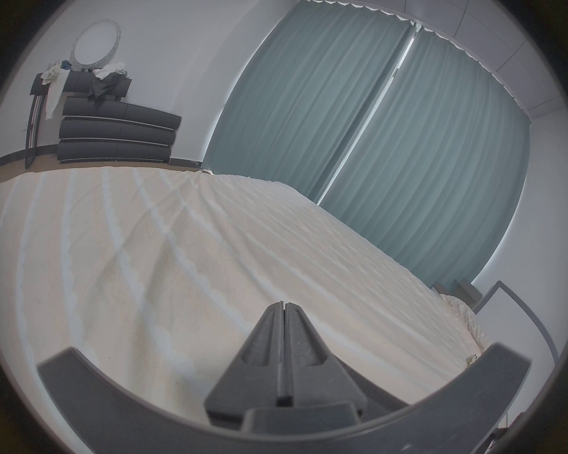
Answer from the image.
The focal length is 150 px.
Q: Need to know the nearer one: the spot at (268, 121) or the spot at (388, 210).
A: the spot at (388, 210)
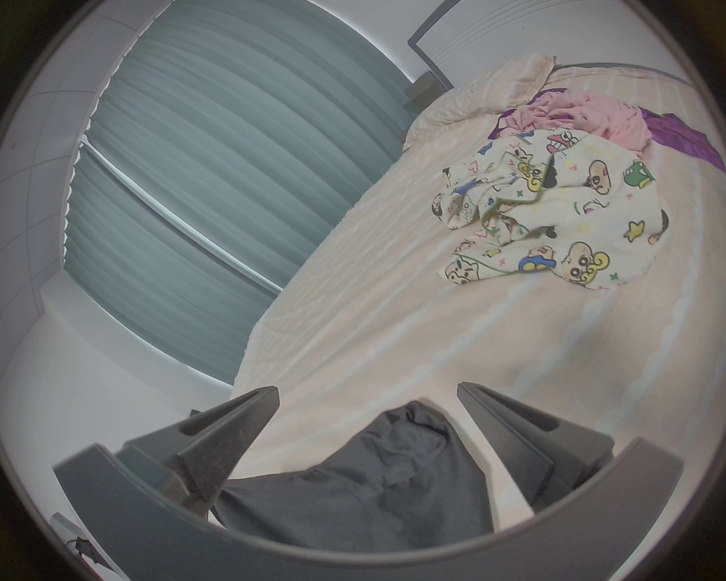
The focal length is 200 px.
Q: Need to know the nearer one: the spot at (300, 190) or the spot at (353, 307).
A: the spot at (353, 307)
